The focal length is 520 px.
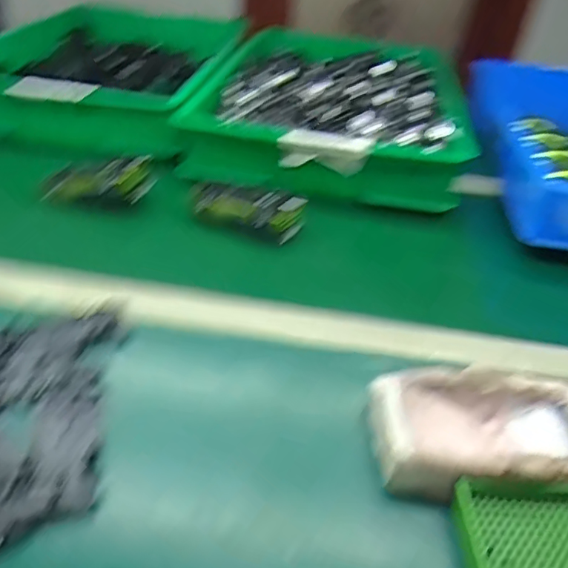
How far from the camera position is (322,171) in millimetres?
638

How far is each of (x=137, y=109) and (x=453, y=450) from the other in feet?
1.81

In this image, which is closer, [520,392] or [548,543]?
[548,543]

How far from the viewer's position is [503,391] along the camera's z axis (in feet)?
1.28

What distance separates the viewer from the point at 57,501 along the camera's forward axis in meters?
0.32

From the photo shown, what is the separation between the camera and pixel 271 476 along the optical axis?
918mm

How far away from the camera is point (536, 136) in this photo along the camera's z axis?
76.6 cm

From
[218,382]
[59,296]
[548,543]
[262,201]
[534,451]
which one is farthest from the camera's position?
[218,382]

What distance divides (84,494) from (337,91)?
679mm

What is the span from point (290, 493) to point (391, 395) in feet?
2.03

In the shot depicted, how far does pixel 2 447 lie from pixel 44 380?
58 mm

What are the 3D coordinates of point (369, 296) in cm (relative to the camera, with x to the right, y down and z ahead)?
(12.1, 1.7, 73.1)

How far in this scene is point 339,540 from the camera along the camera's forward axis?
91.8cm

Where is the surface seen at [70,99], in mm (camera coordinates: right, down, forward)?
(-281, -243, 681)

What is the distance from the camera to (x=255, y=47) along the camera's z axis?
990mm

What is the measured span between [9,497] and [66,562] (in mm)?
56

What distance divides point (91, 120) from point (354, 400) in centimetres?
57.8

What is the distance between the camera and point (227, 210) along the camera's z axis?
59.5 centimetres

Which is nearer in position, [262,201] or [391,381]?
[391,381]

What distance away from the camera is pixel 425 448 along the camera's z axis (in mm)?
339

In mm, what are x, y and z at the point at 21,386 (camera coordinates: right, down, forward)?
(-196, 77, 386)

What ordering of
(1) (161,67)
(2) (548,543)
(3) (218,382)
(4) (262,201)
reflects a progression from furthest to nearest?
(1) (161,67)
(3) (218,382)
(4) (262,201)
(2) (548,543)

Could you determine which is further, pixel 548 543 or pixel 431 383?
pixel 431 383
